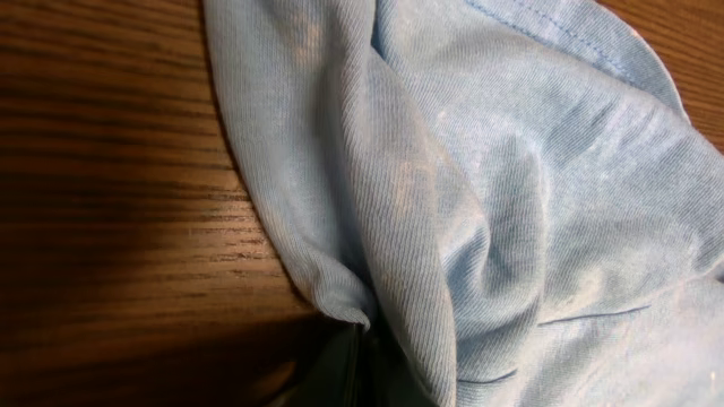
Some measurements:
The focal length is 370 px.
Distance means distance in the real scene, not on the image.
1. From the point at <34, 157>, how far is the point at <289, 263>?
5 cm.
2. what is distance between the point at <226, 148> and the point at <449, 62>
7 cm.
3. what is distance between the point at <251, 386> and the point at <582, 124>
13 cm.
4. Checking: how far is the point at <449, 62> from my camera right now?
10 cm.
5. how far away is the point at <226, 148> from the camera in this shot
8 cm.
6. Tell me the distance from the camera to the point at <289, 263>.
9 cm.
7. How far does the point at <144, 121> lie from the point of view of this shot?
8 cm.
